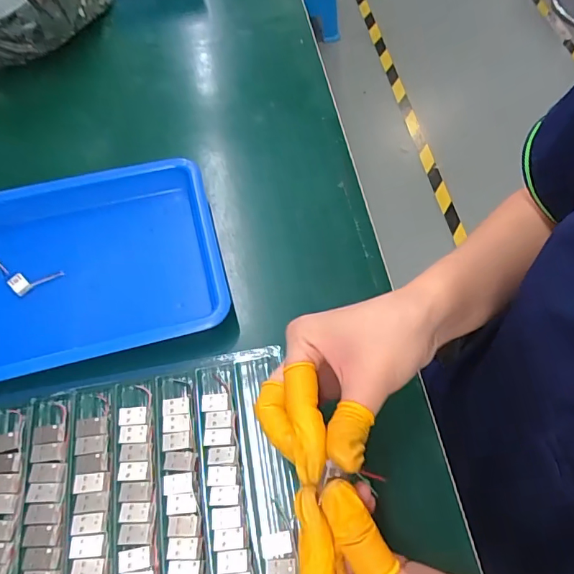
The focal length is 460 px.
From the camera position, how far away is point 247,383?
1.097 ft

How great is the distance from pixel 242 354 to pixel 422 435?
14.3 centimetres

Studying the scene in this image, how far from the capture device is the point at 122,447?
31.3cm

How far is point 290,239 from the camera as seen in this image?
41.1 cm

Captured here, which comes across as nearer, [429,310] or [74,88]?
[429,310]

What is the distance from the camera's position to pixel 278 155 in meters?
0.472

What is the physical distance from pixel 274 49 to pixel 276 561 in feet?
1.707

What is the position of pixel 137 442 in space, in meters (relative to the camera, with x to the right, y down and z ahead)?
(-0.100, 0.105, 0.314)

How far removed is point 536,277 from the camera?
0.862ft

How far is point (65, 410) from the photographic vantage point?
329mm

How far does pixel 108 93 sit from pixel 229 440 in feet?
1.489

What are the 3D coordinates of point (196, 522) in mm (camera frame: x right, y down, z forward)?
(-56, 147, 286)

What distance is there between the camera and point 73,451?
31.4 centimetres

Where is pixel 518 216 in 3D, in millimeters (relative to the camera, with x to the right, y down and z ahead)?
(176, -53, 336)

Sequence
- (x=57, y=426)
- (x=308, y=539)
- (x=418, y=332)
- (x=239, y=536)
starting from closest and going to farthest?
1. (x=308, y=539)
2. (x=418, y=332)
3. (x=239, y=536)
4. (x=57, y=426)

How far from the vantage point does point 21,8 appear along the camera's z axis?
47.6 centimetres

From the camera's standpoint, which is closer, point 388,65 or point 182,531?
point 182,531

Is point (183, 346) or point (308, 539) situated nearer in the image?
point (308, 539)

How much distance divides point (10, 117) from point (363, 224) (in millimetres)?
433

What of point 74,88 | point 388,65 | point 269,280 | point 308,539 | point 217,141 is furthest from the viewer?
point 388,65

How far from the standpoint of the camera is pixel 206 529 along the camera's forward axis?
0.934ft

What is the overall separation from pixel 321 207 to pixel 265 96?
0.156 metres

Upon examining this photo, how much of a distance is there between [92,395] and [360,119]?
1.583 m
